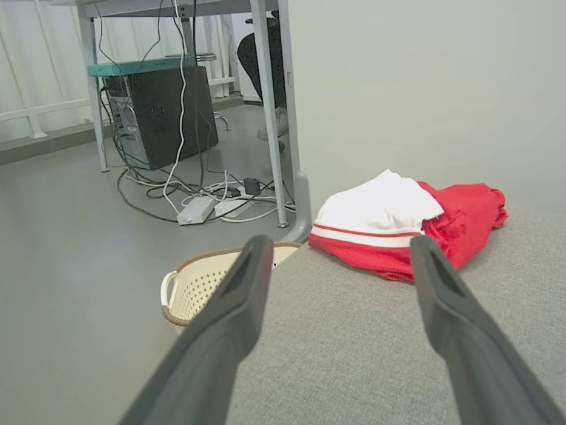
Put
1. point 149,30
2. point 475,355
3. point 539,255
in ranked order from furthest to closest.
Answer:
point 149,30 > point 539,255 > point 475,355

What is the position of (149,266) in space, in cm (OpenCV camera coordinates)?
(-38.9, 16.3, 115.7)

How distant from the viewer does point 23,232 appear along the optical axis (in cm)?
148.7

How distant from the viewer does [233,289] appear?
0.289 ft

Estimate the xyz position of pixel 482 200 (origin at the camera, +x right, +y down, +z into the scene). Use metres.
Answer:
(0.219, -0.014, 0.369)

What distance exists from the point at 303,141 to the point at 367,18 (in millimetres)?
342

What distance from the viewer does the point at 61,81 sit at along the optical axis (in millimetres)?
2434

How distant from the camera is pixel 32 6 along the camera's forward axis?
2.229 m

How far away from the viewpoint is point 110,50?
2.277m

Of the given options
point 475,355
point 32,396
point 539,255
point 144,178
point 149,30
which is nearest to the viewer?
point 475,355

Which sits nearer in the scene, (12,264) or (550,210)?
(550,210)

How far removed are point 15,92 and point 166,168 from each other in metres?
1.109

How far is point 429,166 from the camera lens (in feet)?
2.618

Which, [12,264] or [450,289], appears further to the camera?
[12,264]

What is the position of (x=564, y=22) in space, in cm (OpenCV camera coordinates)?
(48.6, -33.6, 55.1)

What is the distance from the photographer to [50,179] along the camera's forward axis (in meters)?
2.007

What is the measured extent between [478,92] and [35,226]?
159.1 cm

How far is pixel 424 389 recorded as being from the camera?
0.756 feet

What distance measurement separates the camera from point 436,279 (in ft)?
0.265

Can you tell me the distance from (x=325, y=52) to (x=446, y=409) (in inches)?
31.69

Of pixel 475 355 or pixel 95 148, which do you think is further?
pixel 95 148

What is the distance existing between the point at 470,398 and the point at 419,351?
22.2 cm

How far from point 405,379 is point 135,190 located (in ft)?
5.483
